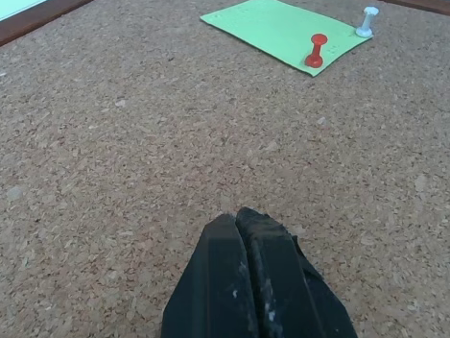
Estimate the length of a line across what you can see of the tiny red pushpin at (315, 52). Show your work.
Real size ≈ 1.5 cm
Opposite edges: (312, 67), (320, 34)
Apparent size = √((320 − 312)² + (67 − 34)²) = 34 px
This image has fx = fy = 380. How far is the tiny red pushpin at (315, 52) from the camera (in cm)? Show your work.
Distance = focal length × real size ÷ apparent size = 380 × 1.5 ÷ 34 = 16.8 cm
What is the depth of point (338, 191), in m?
0.117
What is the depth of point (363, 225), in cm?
10.9
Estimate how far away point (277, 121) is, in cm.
14.0
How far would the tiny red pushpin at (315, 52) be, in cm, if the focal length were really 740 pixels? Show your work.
Distance = focal length × real size ÷ apparent size = 740 × 1.5 ÷ 34 = 32.6 cm
